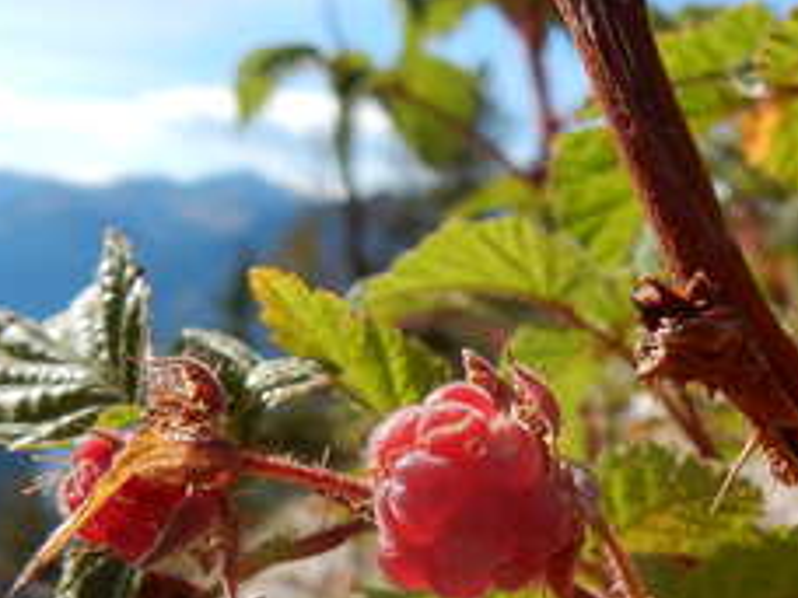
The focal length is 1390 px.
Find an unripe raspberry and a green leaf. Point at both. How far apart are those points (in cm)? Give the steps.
Unripe raspberry: at (467, 494), depth ≈ 6.7 cm
Green leaf: at (502, 274), depth ≈ 12.0 cm
Gap in the image plane ≈ 1.9 cm
Depth gap = 12.0 - 6.7 = 5.3 cm
Total distance = √(gap in the image plane² + depth gap²) = √(1.9² + 5.3²) = 5.6 cm
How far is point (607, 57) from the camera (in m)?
0.065
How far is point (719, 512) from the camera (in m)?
0.093
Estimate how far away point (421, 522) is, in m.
0.067
